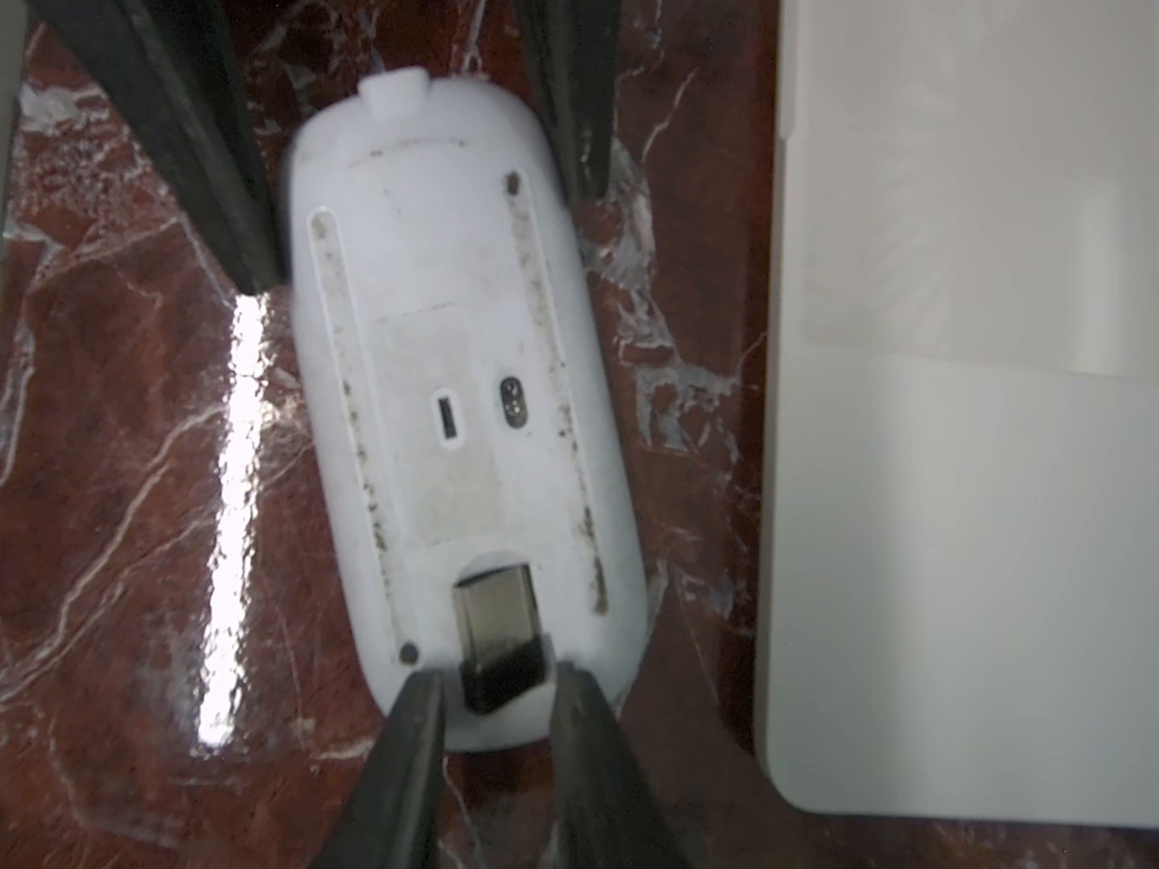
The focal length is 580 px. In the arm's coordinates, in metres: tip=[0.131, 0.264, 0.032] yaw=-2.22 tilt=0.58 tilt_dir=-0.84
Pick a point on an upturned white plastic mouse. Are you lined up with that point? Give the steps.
Upturned white plastic mouse: at (455, 359)
Going straight down, the gripper lands at: (502, 700)
Offset right in the picture ≈ -0.008 m
Offset up in the picture ≈ 0.053 m
Picture right, in the arm's axes = (cos(yaw), sin(yaw)) = (cos(-2.22), sin(-2.22)) = (-0.605, -0.797)
Picture up, in the arm's axes = (-sin(yaw), cos(yaw)) = (0.797, -0.605)
Move = offset right × picture right + offset up × picture up = -0.008 × (-0.605, -0.797) + 0.053 × (0.797, -0.605) = (0.047, -0.026) m
Target = tip + move = (0.131, 0.264) + (0.047, -0.026) = (0.178, 0.238) m
Distance to move = √(0.047² + (-0.026)²) = 0.054 m
Lined up (within 0.02 m)? 0.054 ≥ 0.02, so no
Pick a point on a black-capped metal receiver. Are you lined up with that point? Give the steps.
Black-capped metal receiver: at (496, 621)
Going straight down, the gripper lands at: (502, 700)
Offset right in the picture ≈ -0.001 m
Offset up in the picture ≈ 0.012 m
Picture right, in the arm's axes = (cos(yaw), sin(yaw)) = (cos(-2.22), sin(-2.22)) = (-0.605, -0.797)
Picture up, in the arm's axes = (-sin(yaw), cos(yaw)) = (0.797, -0.605)
Move = offset right × picture right + offset up × picture up = -0.001 × (-0.605, -0.797) + 0.012 × (0.797, -0.605) = (0.010, -0.006) m
Target = tip + move = (0.131, 0.264) + (0.010, -0.006) = (0.141, 0.258) m
Distance to move = √(0.010² + (-0.006)²) = 0.012 m
Lined up (within 0.02 m)? 0.012 < 0.02, so yes
